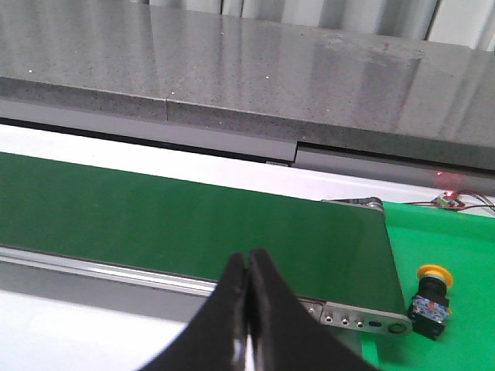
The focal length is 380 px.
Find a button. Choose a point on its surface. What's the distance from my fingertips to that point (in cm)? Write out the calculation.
Where the fingertips would meet: pixel (254, 280), depth ~ 11.7 cm
Button: pixel (429, 297), depth ~ 41.2 cm
Ahead = object depth - fingertip depth = 41.2 - 11.7 = 29.5 cm
Right of the fingertips ~ 19.5 cm
Down from the fingertips ~ 9.8 cm
Straight-line distance = sqrt(ahead**2 + right**2 + down**2) = sqrt(29.5**2 + 19.5**2 + 9.8**2) = 36.7 cm
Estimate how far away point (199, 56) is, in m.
0.799
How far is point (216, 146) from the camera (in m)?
0.657
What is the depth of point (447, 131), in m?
0.608
